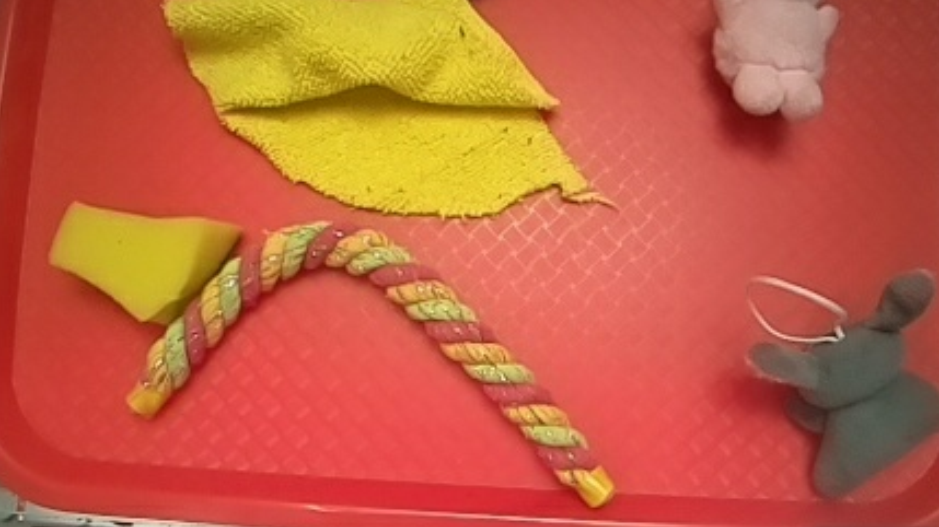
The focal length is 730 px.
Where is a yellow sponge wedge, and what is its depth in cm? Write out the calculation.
Location: (136, 261)
Opposite edges: (135, 317), (147, 217)
Size in pixels = √((147 - 135)² + (317 - 217)²) = 101 px
Real size ≈ 3.9 cm
Distance from the camera = focal length · real size / size in pixels = 730 · 3.9 / 101 = 28.2 cm
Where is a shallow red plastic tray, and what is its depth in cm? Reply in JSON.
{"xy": [675, 460], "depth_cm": 27.9}
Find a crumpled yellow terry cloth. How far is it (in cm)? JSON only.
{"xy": [355, 92], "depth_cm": 28.9}
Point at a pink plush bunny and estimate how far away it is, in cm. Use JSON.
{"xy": [775, 3], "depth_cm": 25.8}
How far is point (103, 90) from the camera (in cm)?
30.9
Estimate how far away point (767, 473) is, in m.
0.276
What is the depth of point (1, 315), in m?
0.303
